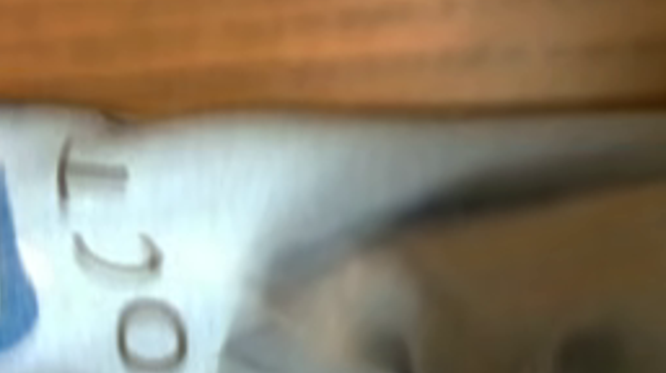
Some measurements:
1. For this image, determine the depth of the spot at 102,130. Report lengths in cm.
16.4
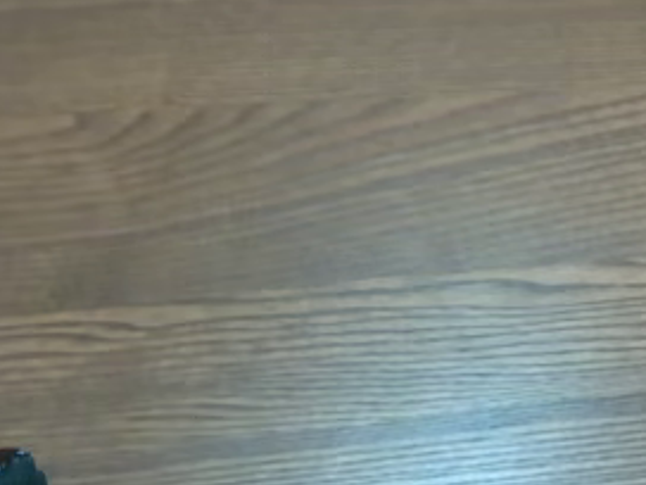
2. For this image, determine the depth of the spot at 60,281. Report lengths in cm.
39.3
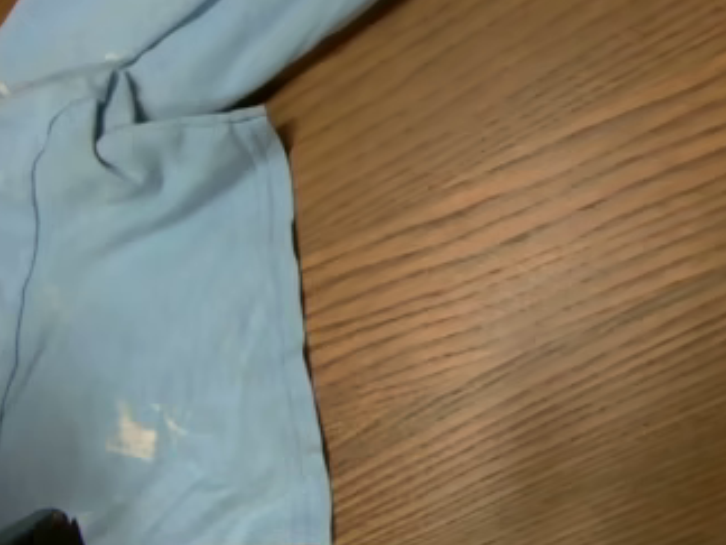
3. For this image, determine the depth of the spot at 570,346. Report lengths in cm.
26.6
